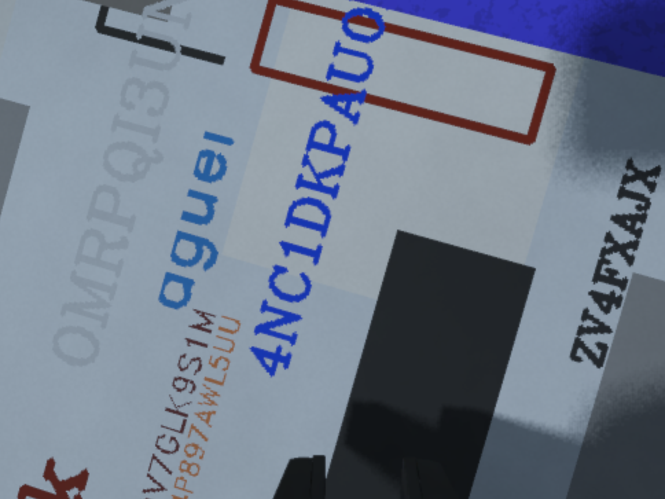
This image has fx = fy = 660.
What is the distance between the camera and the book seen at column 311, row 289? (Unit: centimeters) 13.0
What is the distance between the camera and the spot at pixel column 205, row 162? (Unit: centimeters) 13.3
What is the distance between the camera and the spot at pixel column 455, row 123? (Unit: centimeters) 12.8
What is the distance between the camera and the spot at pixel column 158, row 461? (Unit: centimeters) 13.2
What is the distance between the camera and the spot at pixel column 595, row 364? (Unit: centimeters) 12.4
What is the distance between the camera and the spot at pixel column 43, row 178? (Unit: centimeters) 13.7
